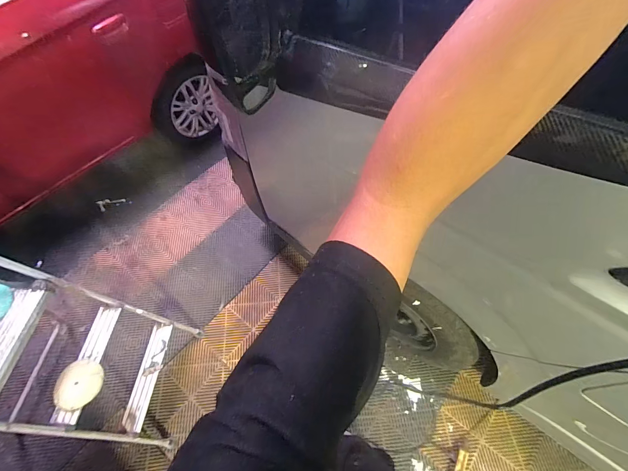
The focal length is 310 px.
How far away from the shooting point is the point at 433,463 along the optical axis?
4.082 ft

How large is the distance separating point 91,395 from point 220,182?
1.31 m

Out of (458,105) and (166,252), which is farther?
(166,252)

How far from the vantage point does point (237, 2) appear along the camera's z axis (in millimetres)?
470

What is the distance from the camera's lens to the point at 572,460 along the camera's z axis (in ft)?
4.13

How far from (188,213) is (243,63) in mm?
1525

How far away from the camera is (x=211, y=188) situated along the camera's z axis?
1963mm

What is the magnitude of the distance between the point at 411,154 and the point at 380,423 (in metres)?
1.44

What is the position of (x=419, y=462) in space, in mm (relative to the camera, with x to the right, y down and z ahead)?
(423, 906, 1250)

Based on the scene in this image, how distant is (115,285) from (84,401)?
0.79m

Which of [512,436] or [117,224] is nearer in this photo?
[512,436]

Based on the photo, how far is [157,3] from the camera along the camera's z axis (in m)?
1.50

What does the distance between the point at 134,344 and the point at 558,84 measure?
1750 mm

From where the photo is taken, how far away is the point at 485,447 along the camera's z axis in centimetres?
128.7

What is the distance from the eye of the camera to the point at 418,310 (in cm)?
108.3

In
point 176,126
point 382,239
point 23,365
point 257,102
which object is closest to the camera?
point 382,239

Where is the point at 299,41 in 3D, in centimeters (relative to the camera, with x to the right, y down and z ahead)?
(-2.9, -40.0, 64.6)

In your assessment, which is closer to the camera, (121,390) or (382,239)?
(382,239)

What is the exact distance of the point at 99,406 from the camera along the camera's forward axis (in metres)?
1.26

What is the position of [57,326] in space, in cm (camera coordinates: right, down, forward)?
(-112.7, 39.8, 137.2)

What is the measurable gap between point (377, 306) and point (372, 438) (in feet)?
4.53

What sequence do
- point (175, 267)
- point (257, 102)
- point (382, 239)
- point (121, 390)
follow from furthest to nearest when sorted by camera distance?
1. point (175, 267)
2. point (121, 390)
3. point (257, 102)
4. point (382, 239)

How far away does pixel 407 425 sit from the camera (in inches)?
51.76
